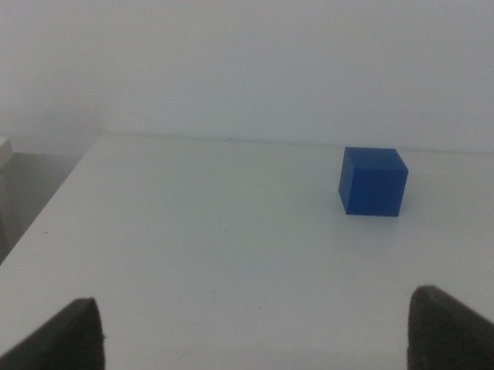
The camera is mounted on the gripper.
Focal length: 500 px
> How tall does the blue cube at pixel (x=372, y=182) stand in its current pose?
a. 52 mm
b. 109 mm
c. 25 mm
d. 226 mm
a. 52 mm
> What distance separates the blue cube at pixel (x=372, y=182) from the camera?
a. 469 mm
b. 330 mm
a. 469 mm
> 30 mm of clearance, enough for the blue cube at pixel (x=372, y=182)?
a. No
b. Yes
a. No
